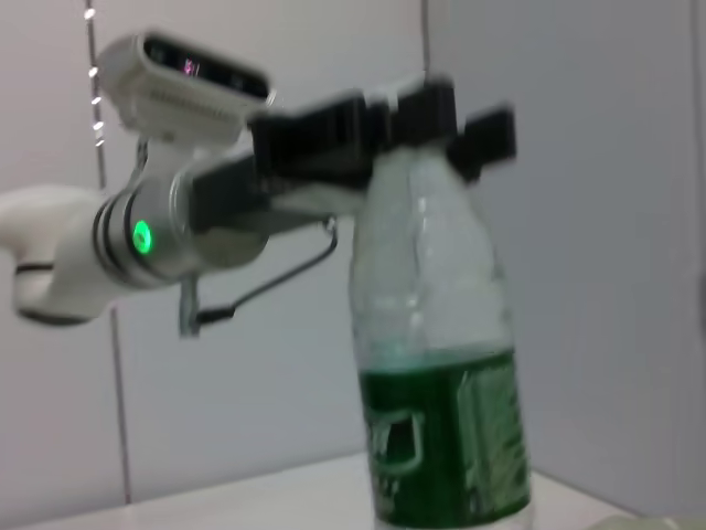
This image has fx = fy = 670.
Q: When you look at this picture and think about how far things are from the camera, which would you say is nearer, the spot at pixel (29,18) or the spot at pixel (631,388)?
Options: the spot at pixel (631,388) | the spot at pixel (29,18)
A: the spot at pixel (631,388)
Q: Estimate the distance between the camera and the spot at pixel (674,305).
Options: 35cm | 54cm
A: 54cm
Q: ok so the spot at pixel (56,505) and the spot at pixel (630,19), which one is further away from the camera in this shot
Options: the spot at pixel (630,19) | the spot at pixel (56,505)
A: the spot at pixel (56,505)
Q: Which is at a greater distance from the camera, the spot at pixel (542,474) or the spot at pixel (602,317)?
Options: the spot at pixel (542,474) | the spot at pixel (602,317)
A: the spot at pixel (542,474)
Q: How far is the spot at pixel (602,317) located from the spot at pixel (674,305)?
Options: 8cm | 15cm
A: 8cm
